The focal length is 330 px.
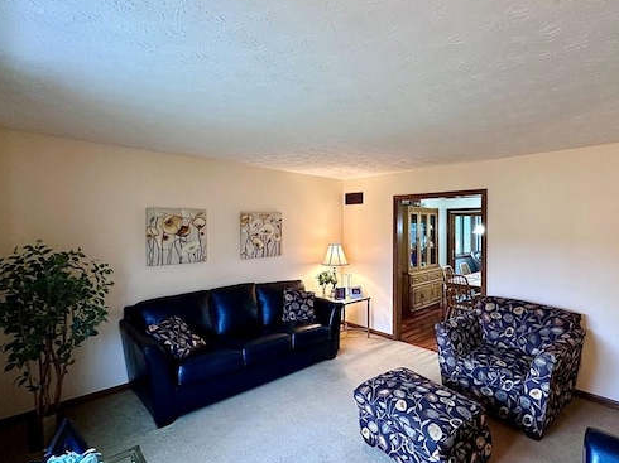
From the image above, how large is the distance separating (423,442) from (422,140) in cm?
231

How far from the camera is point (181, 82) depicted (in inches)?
73.1

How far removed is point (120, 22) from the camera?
132 centimetres

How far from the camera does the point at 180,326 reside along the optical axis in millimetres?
3242

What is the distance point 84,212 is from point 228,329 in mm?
1766

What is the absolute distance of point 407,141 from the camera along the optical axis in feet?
9.69

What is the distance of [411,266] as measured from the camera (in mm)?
6145

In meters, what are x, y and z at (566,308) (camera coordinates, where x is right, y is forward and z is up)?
(2.55, 3.03, -0.76)

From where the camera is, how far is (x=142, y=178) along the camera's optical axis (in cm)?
359

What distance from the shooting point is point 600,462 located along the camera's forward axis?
1.32 meters

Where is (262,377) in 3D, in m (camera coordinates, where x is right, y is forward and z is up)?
(-0.44, 3.45, -1.46)

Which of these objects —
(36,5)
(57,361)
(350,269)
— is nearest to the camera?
(36,5)

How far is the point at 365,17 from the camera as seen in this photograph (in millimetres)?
1194

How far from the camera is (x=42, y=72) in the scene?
1.81m

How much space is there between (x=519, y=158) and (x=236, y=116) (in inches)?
116

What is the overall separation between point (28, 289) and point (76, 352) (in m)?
1.03

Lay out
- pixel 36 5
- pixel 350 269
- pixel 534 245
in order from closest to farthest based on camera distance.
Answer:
pixel 36 5, pixel 534 245, pixel 350 269

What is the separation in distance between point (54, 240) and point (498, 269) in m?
4.37

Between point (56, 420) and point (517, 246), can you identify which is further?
point (517, 246)

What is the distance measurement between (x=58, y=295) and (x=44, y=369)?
628 mm

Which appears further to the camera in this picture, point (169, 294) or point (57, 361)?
point (169, 294)

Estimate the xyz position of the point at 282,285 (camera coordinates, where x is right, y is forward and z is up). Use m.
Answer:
(-0.31, 4.35, -0.69)

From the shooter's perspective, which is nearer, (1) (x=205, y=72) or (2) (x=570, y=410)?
(1) (x=205, y=72)
